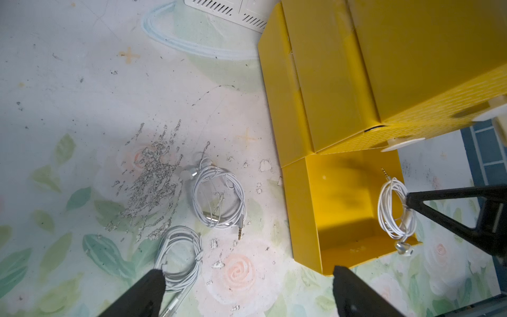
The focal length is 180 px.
Input: Check the distance from my fingertips to the pulled-out yellow plastic drawer at x=333, y=184. Report lengths in mm.
Output: Close to 256 mm.
